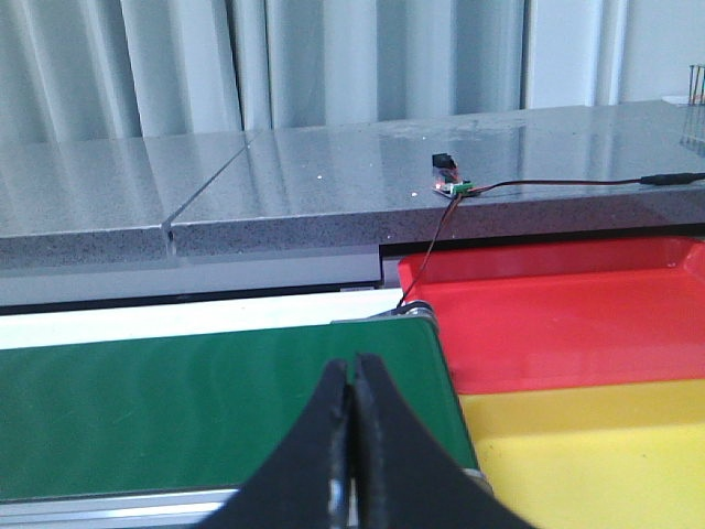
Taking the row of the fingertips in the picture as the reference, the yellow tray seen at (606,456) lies below it.
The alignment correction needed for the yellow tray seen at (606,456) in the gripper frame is 6.4 inches right and 7.0 inches down.
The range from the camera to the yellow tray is 13.9 inches.
